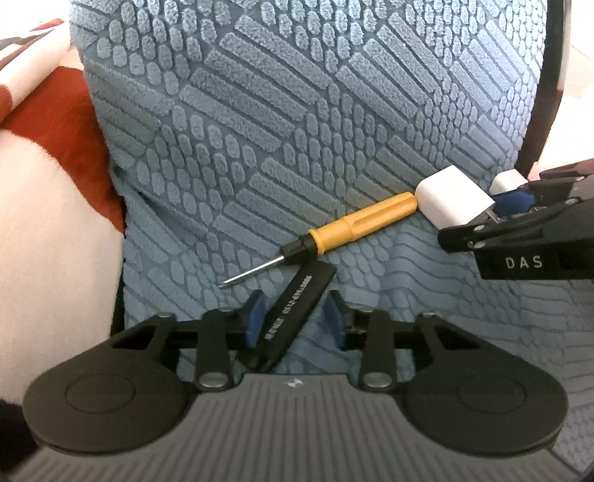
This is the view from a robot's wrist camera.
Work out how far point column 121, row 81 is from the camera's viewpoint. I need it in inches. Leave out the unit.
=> 4.1
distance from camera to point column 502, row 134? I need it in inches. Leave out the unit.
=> 7.4
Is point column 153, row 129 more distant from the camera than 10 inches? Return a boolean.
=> False
